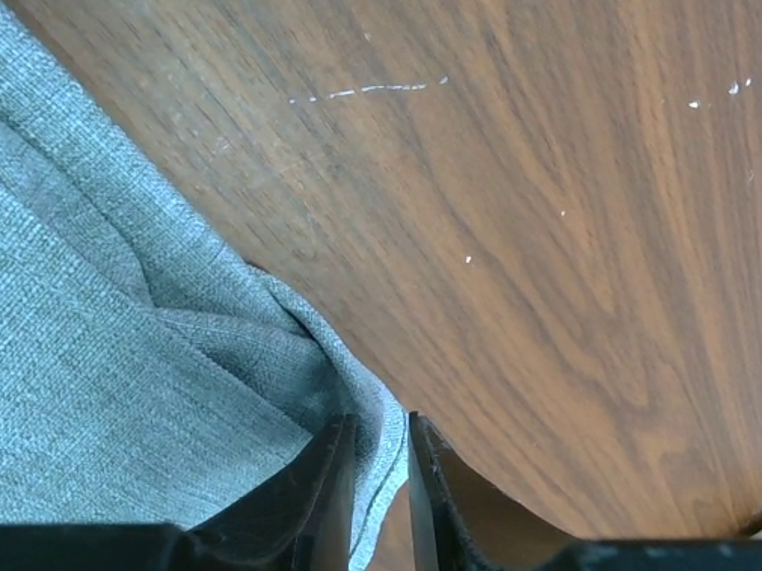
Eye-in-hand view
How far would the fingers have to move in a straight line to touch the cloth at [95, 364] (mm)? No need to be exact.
The fingertips are 66 mm from the cloth.
